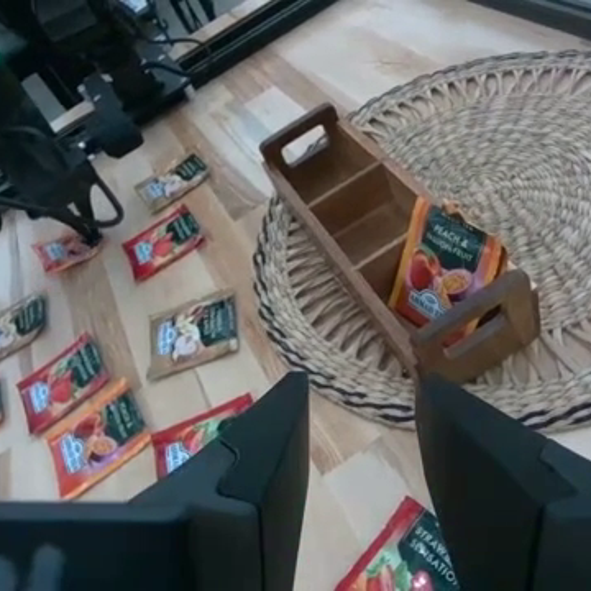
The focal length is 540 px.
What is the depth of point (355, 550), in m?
0.287
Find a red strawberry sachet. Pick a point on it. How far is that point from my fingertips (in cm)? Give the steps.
Where the fingertips would meet: pixel (363, 389), depth ≈ 10.9 cm
Red strawberry sachet: pixel (173, 237), depth ≈ 51.2 cm
Ahead = object depth − fingertip depth = 51.2 − 10.9 = 40.3 cm
Right of the fingertips ≈ -14.3 cm
Down from the fingertips ≈ -7.8 cm
Total distance = √(ahead² + right² + down²) = √(40.3² + (-14.3)² + (-7.8)²) = 43.5 cm
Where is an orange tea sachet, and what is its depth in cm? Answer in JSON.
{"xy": [453, 256], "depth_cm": 30.5}
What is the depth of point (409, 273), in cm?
33.4
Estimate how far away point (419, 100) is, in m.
0.506
